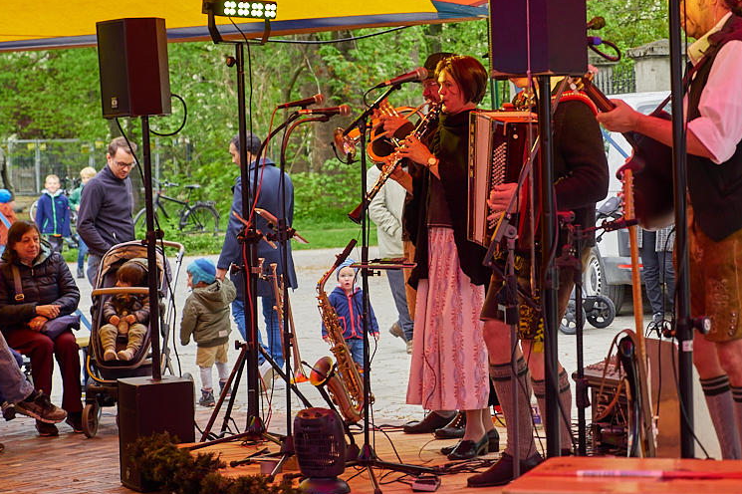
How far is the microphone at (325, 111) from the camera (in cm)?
508.6
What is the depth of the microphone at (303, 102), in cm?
525.8
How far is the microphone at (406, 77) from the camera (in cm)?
484.8
